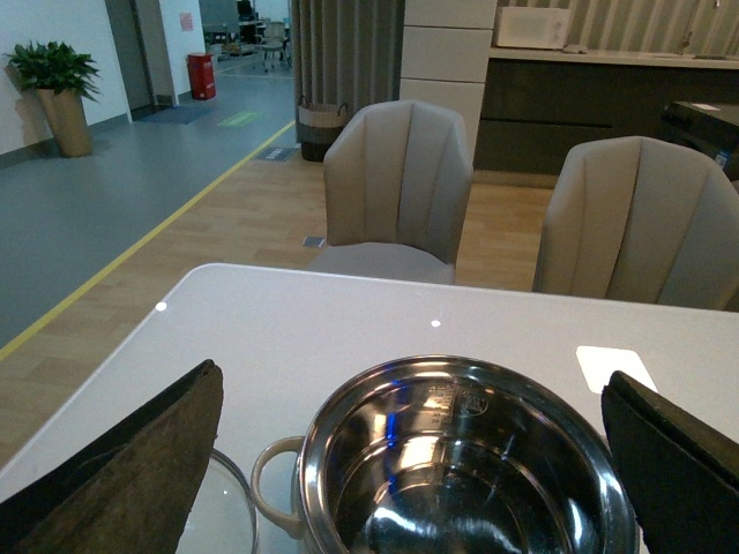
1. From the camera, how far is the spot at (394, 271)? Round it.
1.44 m.
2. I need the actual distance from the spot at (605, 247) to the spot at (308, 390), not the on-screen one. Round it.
0.92 m.
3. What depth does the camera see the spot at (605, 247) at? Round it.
1.17 m.
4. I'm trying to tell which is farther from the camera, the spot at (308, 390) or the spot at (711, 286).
The spot at (711, 286).
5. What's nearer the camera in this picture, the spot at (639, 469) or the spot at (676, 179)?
The spot at (639, 469).
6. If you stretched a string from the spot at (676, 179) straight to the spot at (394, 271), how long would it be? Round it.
0.77 m.
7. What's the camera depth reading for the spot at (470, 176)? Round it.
1.35 m.
